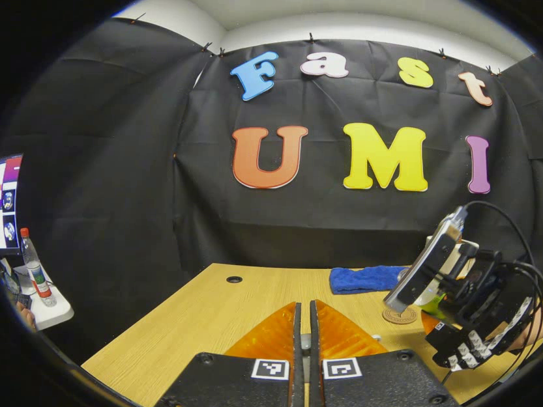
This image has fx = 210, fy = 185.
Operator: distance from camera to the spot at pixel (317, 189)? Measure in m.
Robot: 0.723
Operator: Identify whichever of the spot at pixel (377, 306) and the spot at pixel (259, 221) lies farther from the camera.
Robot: spot at pixel (259, 221)
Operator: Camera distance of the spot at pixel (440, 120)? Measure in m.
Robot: 0.596
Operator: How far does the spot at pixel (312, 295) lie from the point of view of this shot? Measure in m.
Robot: 0.504
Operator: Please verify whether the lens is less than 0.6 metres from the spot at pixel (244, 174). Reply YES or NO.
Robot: NO
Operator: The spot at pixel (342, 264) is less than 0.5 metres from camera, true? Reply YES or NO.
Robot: NO
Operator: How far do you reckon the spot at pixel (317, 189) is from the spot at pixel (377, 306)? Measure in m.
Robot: 0.478
